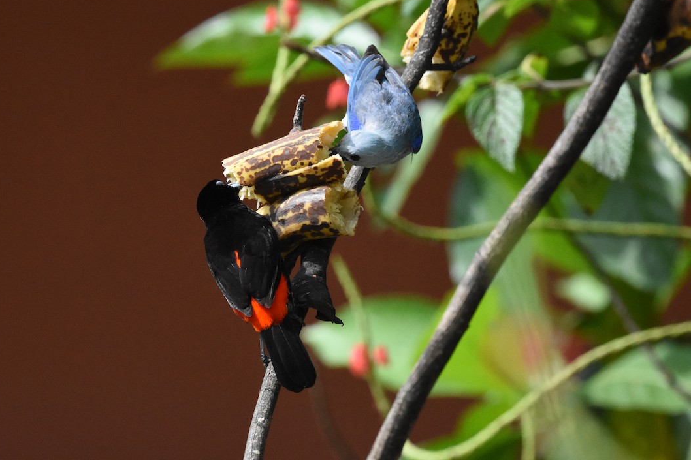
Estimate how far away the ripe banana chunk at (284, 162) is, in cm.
735.7
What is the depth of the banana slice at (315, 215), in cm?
736.0
